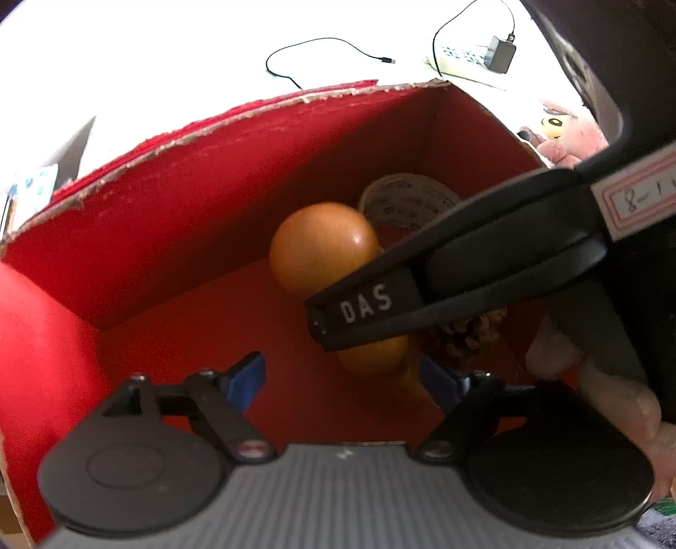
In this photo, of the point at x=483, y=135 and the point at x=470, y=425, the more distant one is the point at x=483, y=135.
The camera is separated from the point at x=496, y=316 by 191 millimetres.
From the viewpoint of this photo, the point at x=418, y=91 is 166 millimetres away.
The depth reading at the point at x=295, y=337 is 214 millimetres.
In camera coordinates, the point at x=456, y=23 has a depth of 498 millimetres.
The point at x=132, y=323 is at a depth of 201 millimetres.
